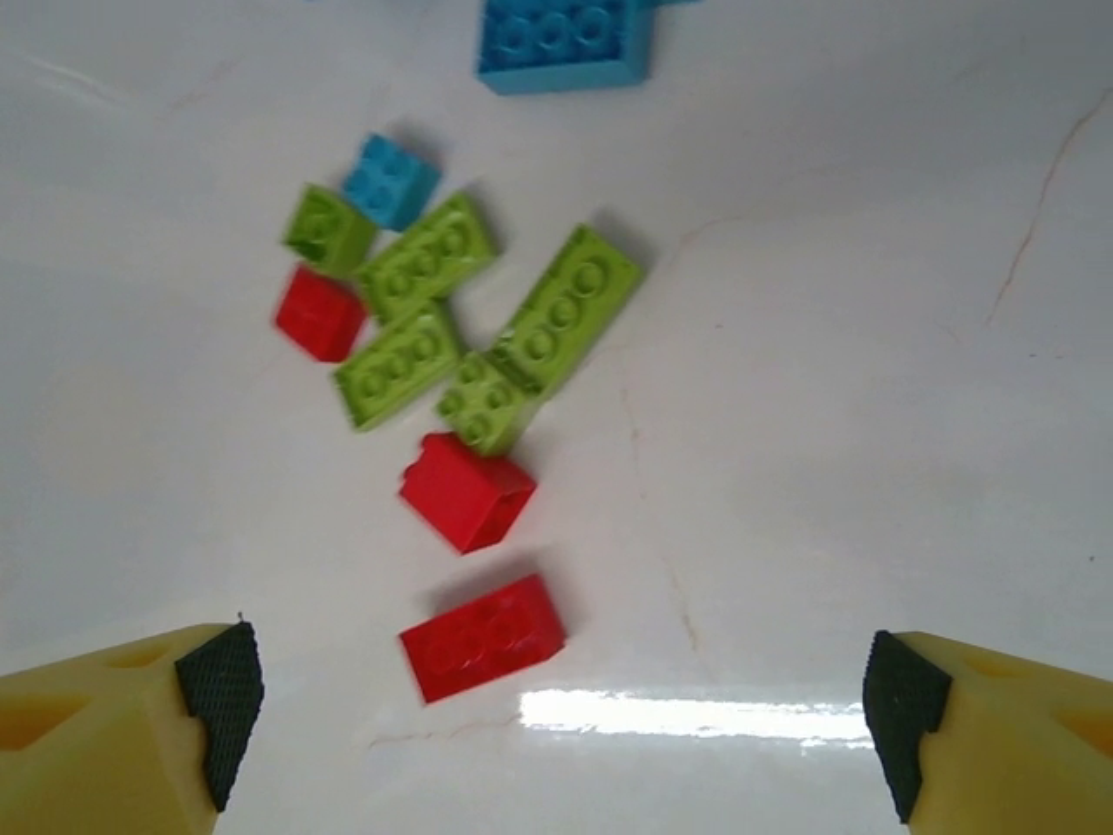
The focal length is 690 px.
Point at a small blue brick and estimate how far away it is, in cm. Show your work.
Position in the image: (390, 178)
Edge pixels: (356, 166), (425, 206)
Size in pixels = √((425 - 356)² + (206 - 166)²) = 80 px
Real size ≈ 3.5 cm
Distance from the camera = focal length × real size / size in pixels = 690 × 3.5 / 80 = 30.2 cm
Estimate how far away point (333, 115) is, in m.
0.33
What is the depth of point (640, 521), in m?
0.26
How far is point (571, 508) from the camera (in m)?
0.28
